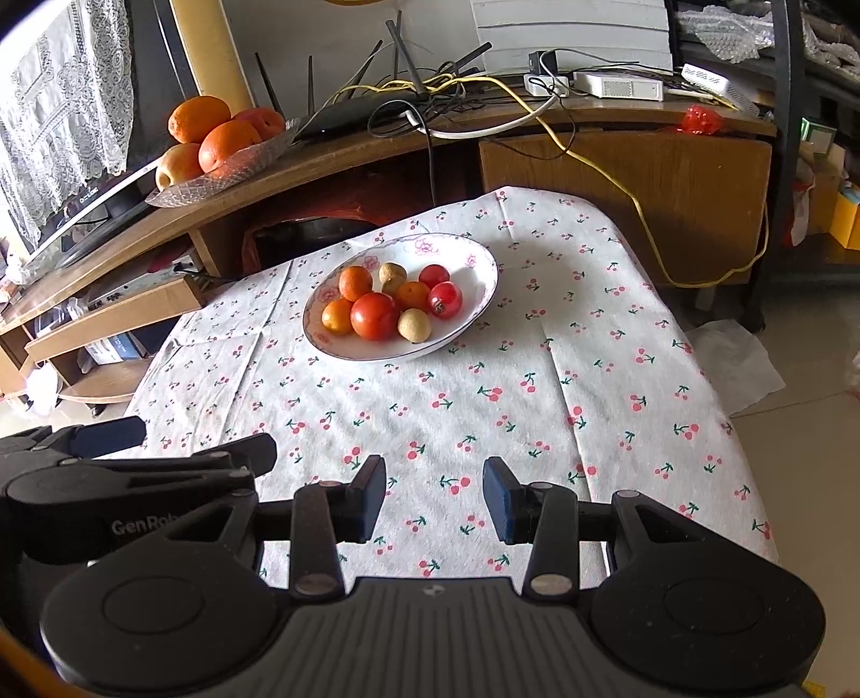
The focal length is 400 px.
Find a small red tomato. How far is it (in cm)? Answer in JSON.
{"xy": [446, 299], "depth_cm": 33.1}
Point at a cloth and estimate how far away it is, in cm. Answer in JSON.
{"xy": [578, 379], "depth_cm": 28.0}
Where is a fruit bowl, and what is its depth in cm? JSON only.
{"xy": [255, 158], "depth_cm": 40.2}
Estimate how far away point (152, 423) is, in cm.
36.0
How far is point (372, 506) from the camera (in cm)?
10.6
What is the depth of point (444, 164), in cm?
62.2
